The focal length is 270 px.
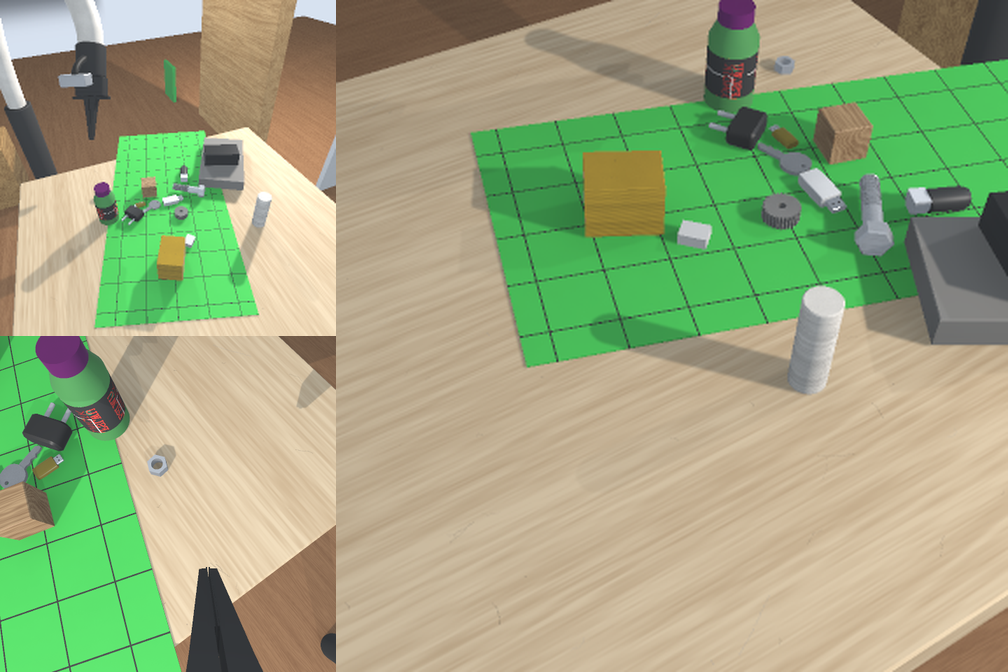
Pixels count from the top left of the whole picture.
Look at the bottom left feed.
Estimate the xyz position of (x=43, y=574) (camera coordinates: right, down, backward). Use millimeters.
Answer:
(-104, 59, -238)

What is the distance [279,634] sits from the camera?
97.9 cm

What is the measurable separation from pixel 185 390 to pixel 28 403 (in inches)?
6.31

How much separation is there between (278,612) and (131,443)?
0.98 m

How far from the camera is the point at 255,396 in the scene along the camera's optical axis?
0.825 ft

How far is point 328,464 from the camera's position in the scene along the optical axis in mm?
225

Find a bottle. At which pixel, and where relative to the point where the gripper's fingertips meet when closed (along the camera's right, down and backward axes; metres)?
(84, 386), offset (-0.077, -0.118, -0.069)

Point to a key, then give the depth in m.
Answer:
(18, 470), 0.264 m

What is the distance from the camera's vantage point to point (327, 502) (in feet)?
0.71

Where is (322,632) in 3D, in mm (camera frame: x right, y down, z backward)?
(564, 471, -957)

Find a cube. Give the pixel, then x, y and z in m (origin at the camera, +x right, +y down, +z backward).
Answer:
(18, 511), at (-0.115, 0.006, -0.219)

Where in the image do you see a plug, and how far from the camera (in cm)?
(48, 466), 25.8 cm

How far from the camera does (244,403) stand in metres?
0.25

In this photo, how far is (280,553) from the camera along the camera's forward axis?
21.3 centimetres

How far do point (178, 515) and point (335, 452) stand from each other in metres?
0.15

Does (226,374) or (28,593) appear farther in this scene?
(226,374)

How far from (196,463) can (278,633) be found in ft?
3.21

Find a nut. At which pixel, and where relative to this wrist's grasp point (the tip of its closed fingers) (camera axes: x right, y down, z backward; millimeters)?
(154, 461), offset (-31, -73, -118)

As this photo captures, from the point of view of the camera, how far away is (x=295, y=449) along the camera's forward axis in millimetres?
232

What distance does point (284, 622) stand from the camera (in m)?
0.99
